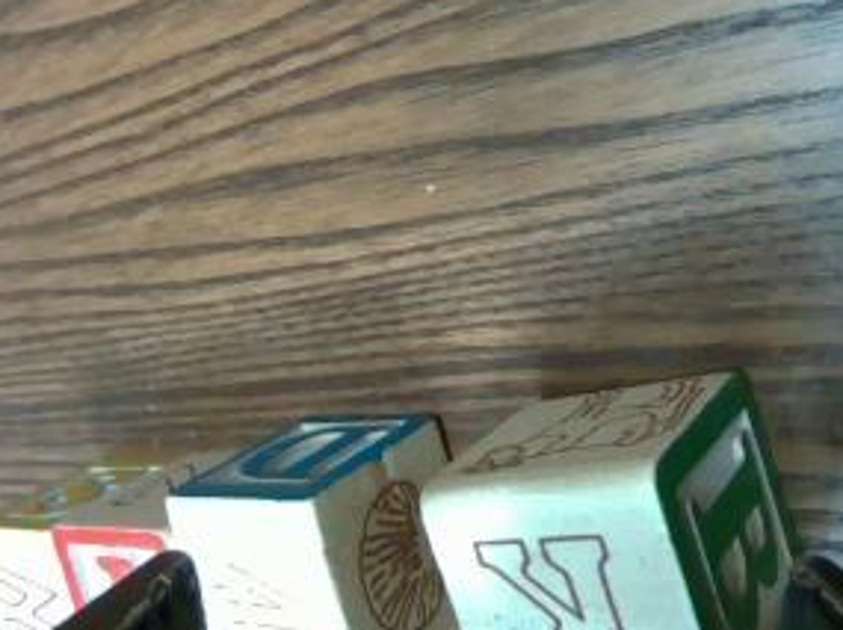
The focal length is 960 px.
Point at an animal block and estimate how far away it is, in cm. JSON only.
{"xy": [607, 513], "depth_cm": 9.5}
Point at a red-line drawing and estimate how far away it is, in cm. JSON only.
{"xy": [622, 418], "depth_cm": 11.1}
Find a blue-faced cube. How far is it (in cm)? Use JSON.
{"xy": [300, 516], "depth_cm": 12.1}
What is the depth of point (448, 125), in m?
0.130
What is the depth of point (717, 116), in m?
0.110
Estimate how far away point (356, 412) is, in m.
0.152
